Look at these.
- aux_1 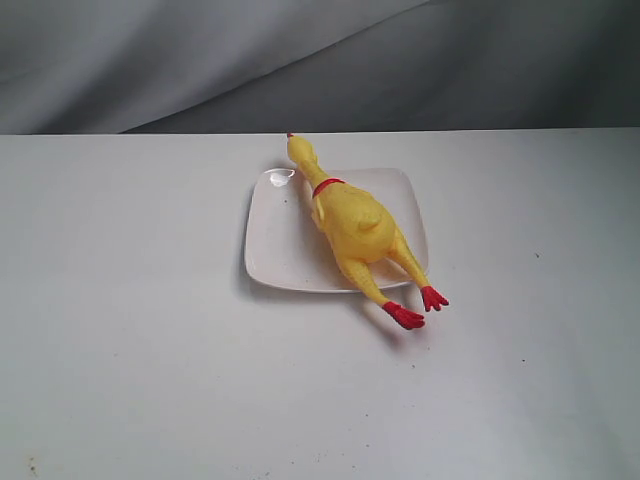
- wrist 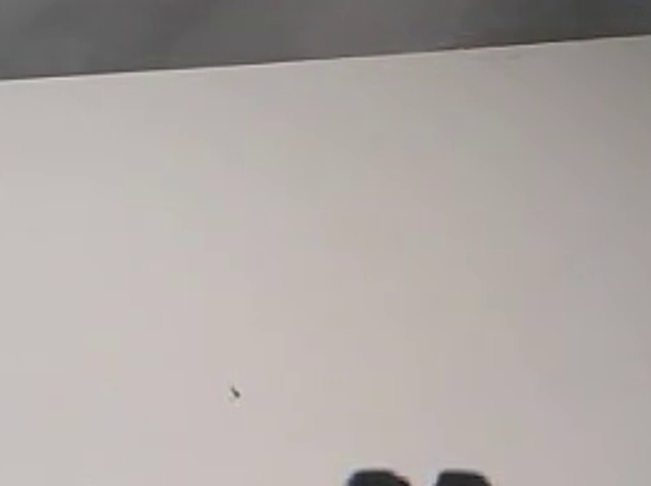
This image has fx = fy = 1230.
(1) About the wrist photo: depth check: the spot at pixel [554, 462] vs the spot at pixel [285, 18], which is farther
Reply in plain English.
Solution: I'd go with the spot at pixel [285, 18].
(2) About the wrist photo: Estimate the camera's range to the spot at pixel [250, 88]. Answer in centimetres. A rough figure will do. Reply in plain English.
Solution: Somewhere near 64 cm.
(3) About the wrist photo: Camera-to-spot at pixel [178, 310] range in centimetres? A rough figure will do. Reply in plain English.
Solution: That's 47 cm.
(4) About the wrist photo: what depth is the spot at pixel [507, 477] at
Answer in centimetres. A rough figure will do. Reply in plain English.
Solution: Looks like 38 cm.
